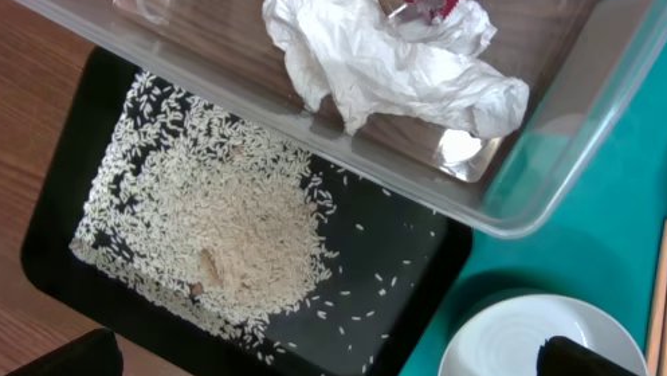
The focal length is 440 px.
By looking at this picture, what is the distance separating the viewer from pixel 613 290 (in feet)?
0.946

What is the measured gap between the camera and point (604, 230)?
0.285 m

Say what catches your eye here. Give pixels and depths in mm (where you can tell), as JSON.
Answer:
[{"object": "black tray", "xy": [411, 294], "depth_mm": 308}, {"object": "clear tub", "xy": [572, 133]}, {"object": "crumpled white napkin", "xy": [384, 65], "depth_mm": 243}, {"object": "white bowl", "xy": [518, 361], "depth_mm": 297}]

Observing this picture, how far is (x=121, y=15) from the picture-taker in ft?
1.038

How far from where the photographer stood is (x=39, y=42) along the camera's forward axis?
1.071ft

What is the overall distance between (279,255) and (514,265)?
0.541ft

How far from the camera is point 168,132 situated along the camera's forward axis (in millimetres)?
318

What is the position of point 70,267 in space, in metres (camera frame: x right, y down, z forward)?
(-0.207, 0.063, 0.339)

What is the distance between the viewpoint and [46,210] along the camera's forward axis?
1.024ft

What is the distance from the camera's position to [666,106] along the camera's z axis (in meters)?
0.271

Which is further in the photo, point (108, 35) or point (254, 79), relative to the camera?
point (254, 79)

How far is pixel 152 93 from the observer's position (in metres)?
0.316

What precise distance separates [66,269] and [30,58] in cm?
16.3

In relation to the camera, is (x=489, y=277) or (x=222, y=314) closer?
(x=489, y=277)

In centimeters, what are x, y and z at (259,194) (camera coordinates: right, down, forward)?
(-5.3, 0.5, 31.5)

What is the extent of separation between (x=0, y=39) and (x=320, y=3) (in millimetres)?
261

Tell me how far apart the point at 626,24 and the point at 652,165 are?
0.116m

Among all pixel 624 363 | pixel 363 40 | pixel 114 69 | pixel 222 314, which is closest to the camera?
pixel 363 40
